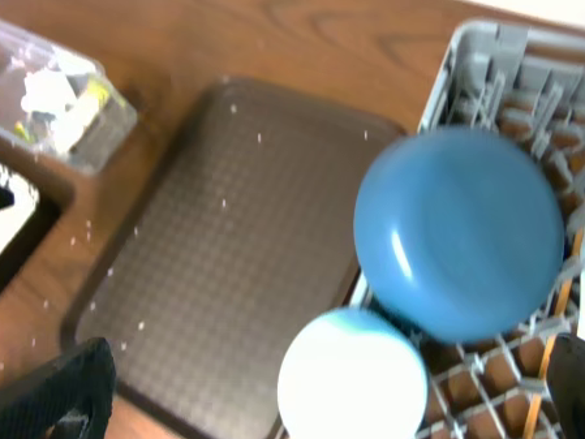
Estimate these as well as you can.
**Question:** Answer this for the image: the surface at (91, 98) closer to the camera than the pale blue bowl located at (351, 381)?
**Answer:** no

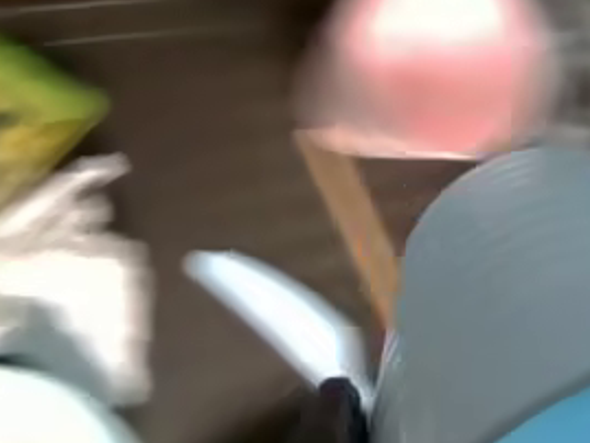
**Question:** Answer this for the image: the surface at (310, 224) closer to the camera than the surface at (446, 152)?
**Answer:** no

